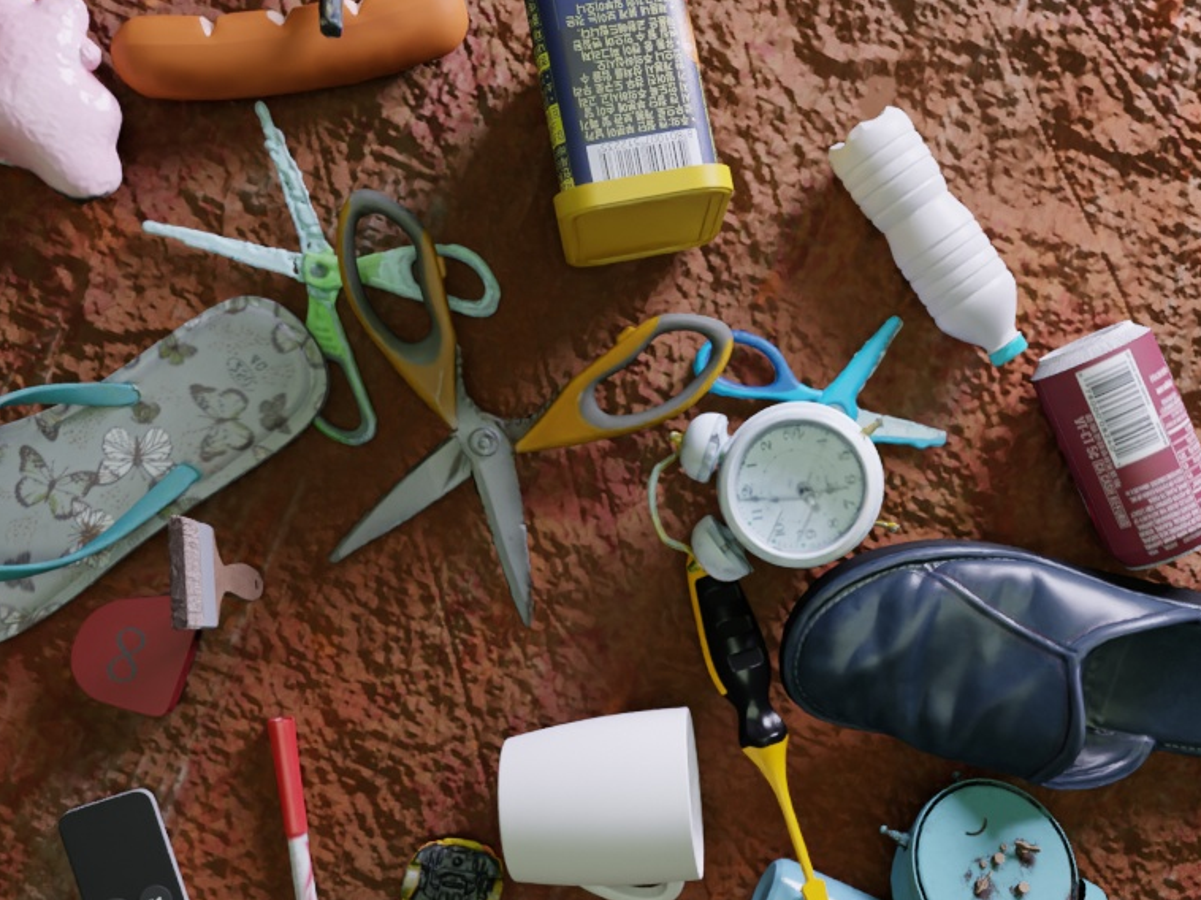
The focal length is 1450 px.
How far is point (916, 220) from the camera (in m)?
0.699
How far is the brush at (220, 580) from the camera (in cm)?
63.9
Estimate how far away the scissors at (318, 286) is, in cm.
70.7
